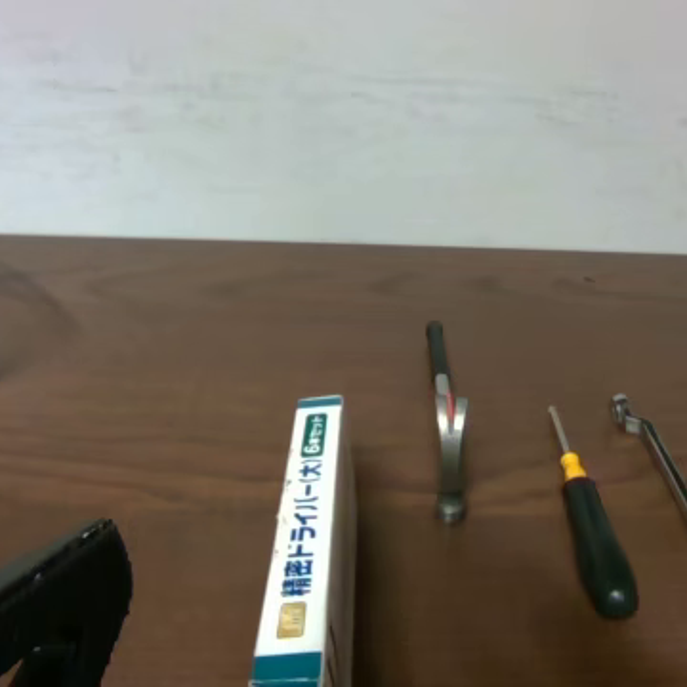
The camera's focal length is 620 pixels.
Does the hand's line of travel pass the blue-and-white box at (x=312, y=541) at a distance of 34 mm or less? True or false?
false
